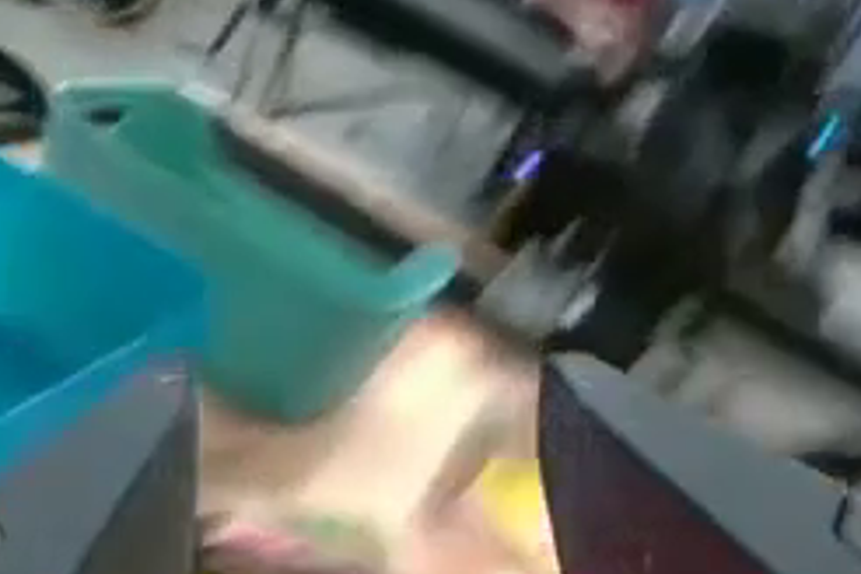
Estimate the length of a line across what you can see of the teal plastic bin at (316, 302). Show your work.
Real span ≈ 18.2 cm
Opposite edges: (47, 156), (382, 351)
Apparent span = √((382 - 47)² + (351 - 156)²) = 388 px
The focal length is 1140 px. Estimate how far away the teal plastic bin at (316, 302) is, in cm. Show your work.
Depth = focal length × real span / apparent span = 1140 × 18.2 / 388 = 53.5 cm
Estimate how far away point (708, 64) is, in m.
0.589
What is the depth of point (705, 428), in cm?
8.7
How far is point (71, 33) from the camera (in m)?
4.266
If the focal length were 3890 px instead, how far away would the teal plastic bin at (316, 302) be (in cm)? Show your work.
Depth = focal length × real span / apparent span = 3890 × 18.2 / 388 = 182.5 cm
